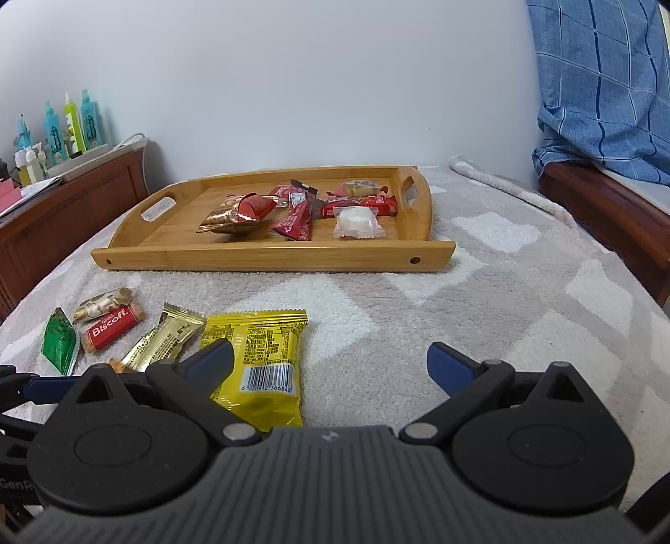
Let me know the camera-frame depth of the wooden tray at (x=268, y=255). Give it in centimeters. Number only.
25.4
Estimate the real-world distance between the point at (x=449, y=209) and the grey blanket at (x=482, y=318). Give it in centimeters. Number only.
19.5
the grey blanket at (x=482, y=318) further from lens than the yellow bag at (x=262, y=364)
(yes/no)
yes
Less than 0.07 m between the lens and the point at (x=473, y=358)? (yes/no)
no
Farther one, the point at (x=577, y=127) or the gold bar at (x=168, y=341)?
point at (x=577, y=127)
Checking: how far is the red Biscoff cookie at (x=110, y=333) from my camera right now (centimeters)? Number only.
20.4
